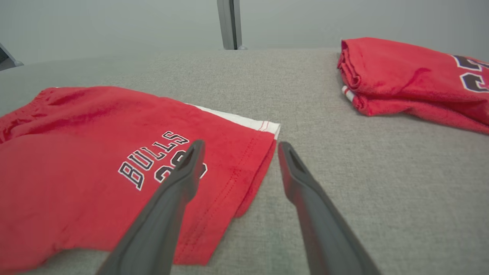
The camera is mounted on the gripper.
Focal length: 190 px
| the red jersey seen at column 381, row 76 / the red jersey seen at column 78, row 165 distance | 30 centimetres |
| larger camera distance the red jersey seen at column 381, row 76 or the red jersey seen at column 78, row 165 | The red jersey seen at column 381, row 76 |
